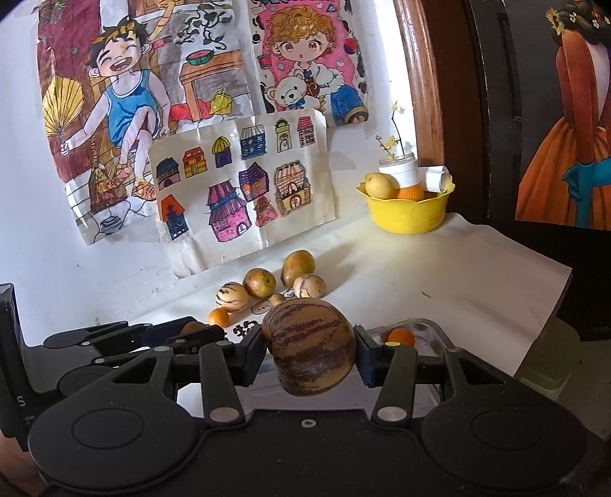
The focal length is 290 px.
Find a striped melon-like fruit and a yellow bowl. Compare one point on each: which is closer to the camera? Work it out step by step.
Striped melon-like fruit: at (310, 337), depth ≈ 11.3 cm
Yellow bowl: at (395, 216), depth ≈ 54.4 cm
Compare the depths: 11.3 < 54.4
Closer to the camera: striped melon-like fruit
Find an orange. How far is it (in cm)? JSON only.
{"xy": [217, 316], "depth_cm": 42.9}
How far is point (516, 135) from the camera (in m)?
0.58
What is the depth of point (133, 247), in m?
0.45
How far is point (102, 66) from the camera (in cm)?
28.7
